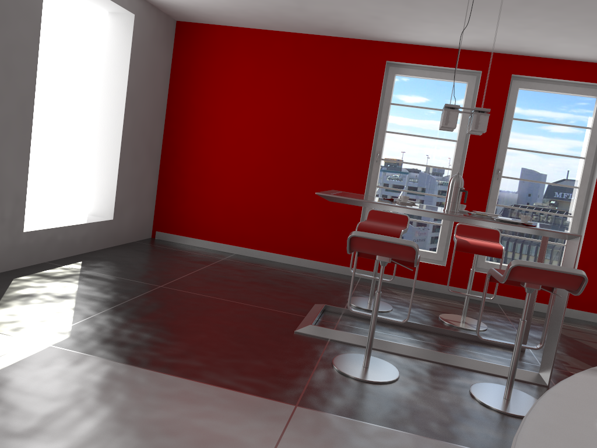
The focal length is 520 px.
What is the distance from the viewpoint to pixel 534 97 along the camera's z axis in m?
5.44

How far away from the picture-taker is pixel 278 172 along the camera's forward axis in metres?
5.97

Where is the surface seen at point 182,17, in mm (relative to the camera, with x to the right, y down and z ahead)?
(-1318, -2342, 5858)

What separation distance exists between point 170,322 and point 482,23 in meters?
3.57

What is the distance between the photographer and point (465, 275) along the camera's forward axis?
563 cm

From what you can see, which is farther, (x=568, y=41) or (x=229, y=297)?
(x=568, y=41)

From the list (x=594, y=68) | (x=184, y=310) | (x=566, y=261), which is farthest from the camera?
(x=594, y=68)

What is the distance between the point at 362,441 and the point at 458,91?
4314mm

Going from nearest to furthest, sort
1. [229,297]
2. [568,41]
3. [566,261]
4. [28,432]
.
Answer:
[28,432]
[566,261]
[229,297]
[568,41]

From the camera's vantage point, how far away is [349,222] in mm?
5843

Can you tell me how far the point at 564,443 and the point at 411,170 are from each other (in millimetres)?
5244

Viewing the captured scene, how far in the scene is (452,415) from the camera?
272 cm

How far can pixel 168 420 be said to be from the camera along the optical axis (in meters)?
2.25

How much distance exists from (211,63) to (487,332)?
4158 mm

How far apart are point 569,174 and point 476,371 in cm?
302

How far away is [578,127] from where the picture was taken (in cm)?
537

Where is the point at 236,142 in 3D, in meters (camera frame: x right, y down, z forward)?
(-0.72, -0.95, 6.04)

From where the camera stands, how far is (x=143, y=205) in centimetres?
604

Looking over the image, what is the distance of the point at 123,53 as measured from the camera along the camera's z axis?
5275 millimetres

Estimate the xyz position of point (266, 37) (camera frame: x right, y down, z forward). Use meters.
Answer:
(-0.37, -2.11, 5.86)

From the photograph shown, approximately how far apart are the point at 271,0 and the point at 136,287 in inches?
111

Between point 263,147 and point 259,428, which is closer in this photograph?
point 259,428

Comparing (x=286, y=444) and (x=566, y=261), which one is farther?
(x=566, y=261)
